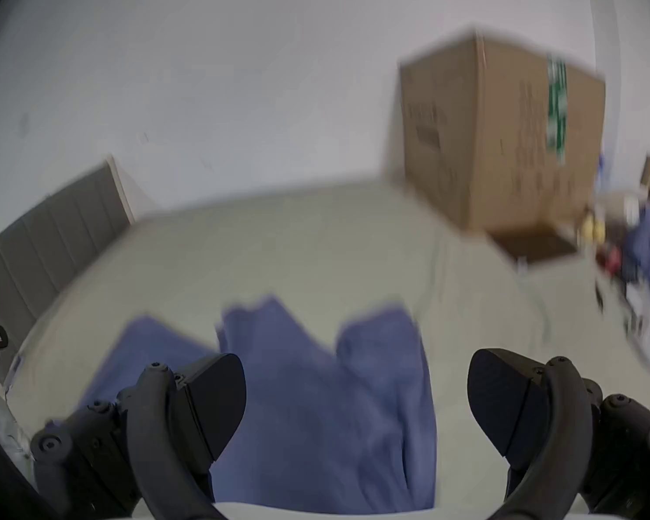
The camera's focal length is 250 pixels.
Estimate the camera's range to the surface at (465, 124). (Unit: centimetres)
49.6 centimeters
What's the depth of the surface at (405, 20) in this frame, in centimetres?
65.3 centimeters
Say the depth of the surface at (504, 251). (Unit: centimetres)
54.8 centimeters
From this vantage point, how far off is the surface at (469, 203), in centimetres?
56.1 centimeters
